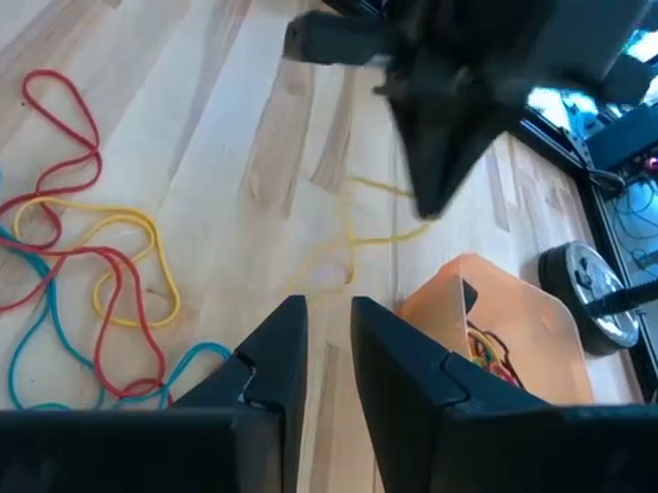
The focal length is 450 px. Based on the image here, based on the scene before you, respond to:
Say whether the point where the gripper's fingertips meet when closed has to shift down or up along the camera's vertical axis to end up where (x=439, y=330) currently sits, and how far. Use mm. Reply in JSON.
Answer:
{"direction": "down", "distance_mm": 38}

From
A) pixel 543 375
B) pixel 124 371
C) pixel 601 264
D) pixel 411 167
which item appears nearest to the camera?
pixel 124 371

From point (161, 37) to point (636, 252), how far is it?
3607 mm

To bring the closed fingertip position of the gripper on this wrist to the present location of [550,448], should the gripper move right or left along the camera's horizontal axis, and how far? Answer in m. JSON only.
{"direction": "right", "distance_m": 0.018}

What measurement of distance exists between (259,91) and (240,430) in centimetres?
37.9

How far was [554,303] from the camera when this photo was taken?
0.36 m

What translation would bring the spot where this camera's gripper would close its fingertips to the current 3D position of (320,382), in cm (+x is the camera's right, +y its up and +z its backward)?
(-0.9, -6.8, -17.1)

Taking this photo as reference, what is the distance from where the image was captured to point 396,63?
22.2cm

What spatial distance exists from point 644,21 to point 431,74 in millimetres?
79

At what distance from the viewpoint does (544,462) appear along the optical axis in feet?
0.14

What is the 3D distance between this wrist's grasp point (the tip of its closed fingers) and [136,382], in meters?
0.16

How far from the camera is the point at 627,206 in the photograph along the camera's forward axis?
3.37 meters

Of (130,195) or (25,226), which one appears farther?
(130,195)

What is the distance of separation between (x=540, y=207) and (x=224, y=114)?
1.423 feet

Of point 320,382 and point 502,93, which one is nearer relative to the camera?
point 502,93

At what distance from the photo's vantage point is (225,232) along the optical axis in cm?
29.2

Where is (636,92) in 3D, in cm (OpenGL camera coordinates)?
(15.4, 7.8, -23.4)

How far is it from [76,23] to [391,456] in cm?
34.8

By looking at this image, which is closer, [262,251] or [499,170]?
[262,251]

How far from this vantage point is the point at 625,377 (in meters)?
0.51

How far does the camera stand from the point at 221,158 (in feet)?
1.05

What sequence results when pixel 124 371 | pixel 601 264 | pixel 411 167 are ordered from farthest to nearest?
pixel 601 264 → pixel 411 167 → pixel 124 371

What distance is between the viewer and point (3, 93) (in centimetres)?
24.5

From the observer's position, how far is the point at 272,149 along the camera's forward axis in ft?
1.16

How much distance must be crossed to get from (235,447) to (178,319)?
0.745ft

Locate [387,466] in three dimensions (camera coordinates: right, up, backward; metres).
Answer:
(0.011, -0.041, -0.083)

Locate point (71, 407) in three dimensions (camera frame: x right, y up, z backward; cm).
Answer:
(-11.9, -7.4, -19.7)
